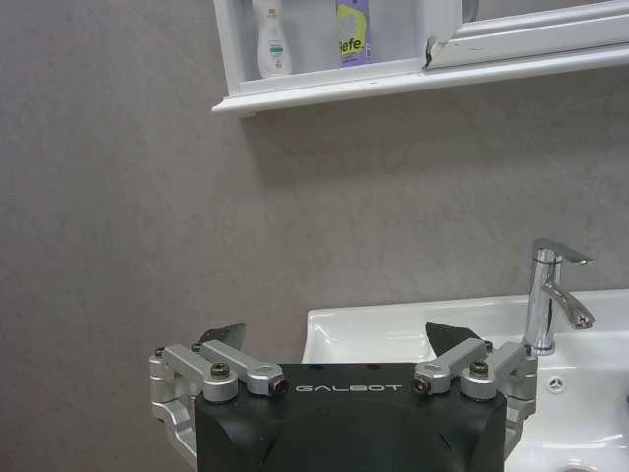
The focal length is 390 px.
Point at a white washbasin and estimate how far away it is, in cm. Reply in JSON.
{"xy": [577, 432], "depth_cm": 59.0}
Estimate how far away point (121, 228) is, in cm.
73.7
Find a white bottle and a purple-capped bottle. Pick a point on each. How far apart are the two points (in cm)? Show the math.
White bottle: at (273, 59), depth ≈ 55.6 cm
Purple-capped bottle: at (355, 51), depth ≈ 53.1 cm
Gap across the image ≈ 11.6 cm
Depth gap = 55.6 - 53.1 = 2.5 cm
Distance = sqrt(gap across the image^2 + depth gap^2) = sqrt(11.6^2 + 2.5^2) = 11.9 cm
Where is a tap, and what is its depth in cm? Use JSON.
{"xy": [546, 294], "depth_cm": 59.3}
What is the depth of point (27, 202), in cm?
74.1
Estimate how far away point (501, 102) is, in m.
0.609
